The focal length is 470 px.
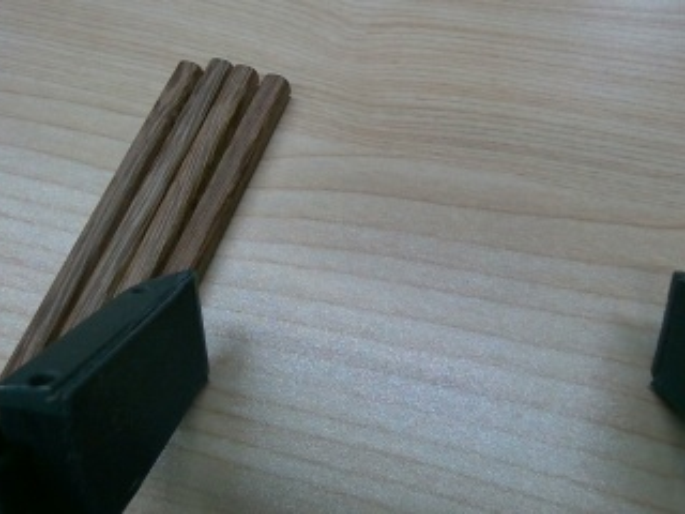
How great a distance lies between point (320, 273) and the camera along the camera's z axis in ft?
0.35

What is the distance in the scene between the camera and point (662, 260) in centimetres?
10.1

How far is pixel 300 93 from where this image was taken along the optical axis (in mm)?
134

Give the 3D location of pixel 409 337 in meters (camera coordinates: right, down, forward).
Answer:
(0.015, 0.017, 0.099)

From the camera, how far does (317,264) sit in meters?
0.11

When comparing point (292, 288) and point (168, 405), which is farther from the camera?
point (292, 288)

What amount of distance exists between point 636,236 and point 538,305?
0.03 m

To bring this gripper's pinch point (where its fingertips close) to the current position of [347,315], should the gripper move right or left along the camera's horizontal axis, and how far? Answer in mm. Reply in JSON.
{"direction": "left", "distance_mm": 18}

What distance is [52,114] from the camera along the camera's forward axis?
13.8cm

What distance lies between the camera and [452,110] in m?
0.13

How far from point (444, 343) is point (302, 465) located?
3.7 cm

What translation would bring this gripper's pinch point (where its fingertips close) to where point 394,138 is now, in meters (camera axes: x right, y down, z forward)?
(-0.005, -0.038, 0.012)

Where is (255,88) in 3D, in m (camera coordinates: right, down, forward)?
(-0.023, -0.046, 0.130)

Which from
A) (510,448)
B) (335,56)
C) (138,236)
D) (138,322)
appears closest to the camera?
(138,322)

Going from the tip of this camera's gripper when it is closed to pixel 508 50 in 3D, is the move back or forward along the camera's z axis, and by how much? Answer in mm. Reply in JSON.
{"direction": "forward", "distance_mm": 24}

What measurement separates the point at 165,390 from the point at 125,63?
0.372ft

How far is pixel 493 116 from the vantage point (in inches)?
4.87

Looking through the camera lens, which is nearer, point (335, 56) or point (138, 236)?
point (138, 236)

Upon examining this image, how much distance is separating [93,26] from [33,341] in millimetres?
105

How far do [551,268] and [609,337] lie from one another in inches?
0.75

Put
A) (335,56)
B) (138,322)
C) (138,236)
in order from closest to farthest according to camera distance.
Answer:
(138,322)
(138,236)
(335,56)

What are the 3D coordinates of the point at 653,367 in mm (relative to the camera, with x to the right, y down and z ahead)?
(63, 22, 89)

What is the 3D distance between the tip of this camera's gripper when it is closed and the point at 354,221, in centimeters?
2.2

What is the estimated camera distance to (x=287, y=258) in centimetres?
11.0

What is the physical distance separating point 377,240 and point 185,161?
5.1 centimetres

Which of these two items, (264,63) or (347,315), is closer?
(347,315)

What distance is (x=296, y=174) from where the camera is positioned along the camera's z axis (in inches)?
4.76
